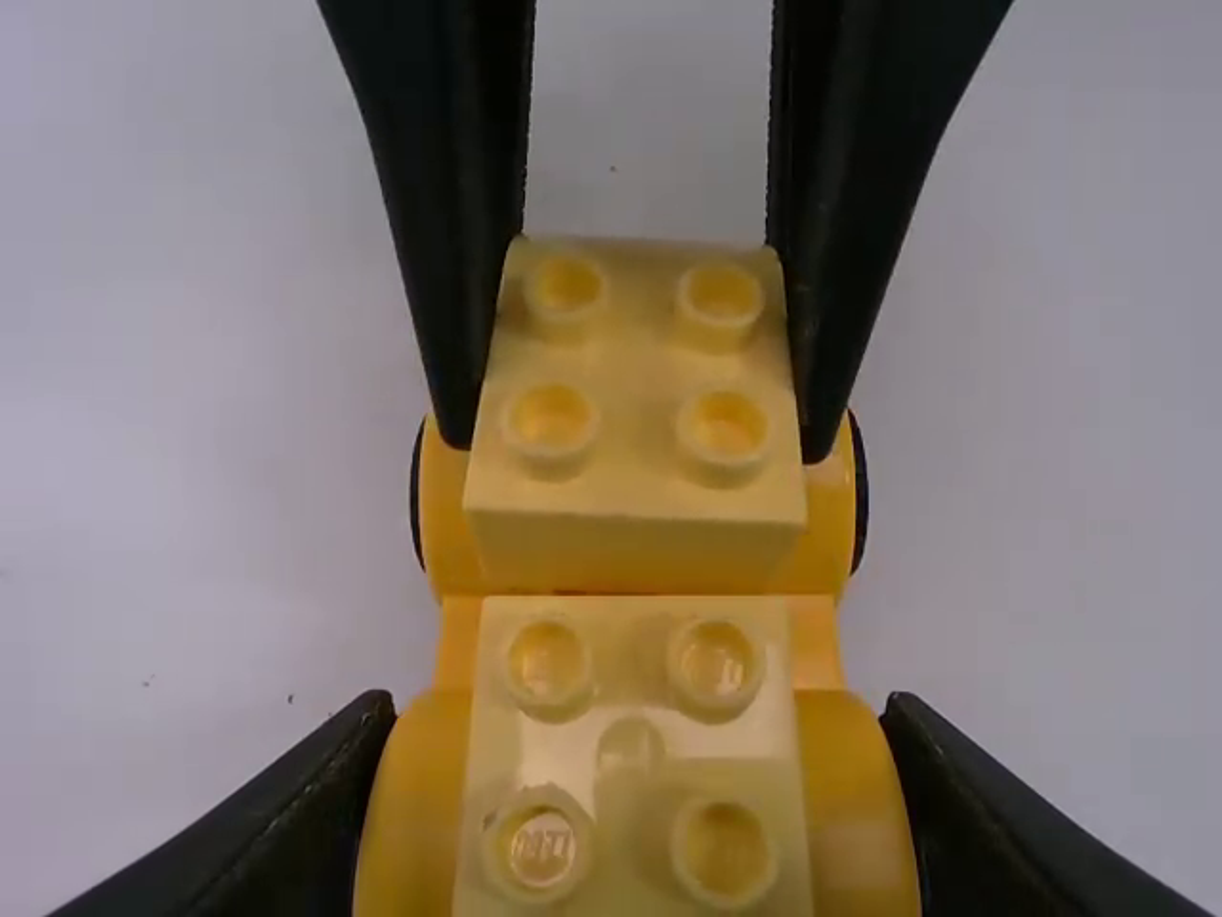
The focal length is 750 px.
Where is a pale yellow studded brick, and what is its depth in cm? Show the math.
Pixel: (631, 698)
Edges: (466, 756), (800, 756)
Apparent size = 800 - 466 = 334 px
True size ≈ 3.2 cm
Depth = focal length * true size / apparent size = 750 * 3.2 / 334 = 7.2 cm
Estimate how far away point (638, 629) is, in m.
0.08
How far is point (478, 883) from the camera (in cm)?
6.6
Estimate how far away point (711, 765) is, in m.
0.07
